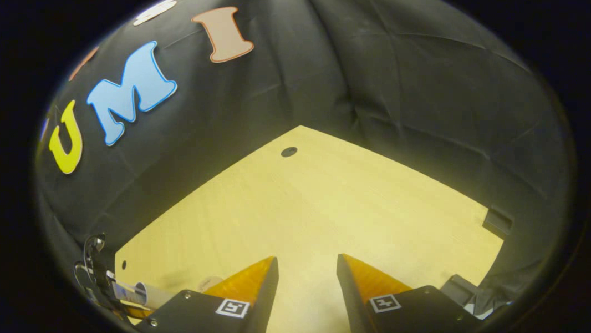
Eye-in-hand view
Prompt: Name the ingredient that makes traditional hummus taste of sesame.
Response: Tahini

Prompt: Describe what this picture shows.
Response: A wide-angle view shows a gripper with two orange-tipped fingers over a pale wooden table, with black fabric behind it and colourful letters hanging on the fabric.

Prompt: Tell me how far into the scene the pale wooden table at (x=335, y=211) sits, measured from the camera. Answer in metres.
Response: 0.355

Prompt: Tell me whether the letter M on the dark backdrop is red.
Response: No, the letter M is light blue.

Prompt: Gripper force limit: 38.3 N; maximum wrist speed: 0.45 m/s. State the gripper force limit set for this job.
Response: 38.3 N

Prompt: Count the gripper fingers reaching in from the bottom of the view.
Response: Two

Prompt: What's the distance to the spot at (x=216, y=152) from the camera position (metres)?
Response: 0.641

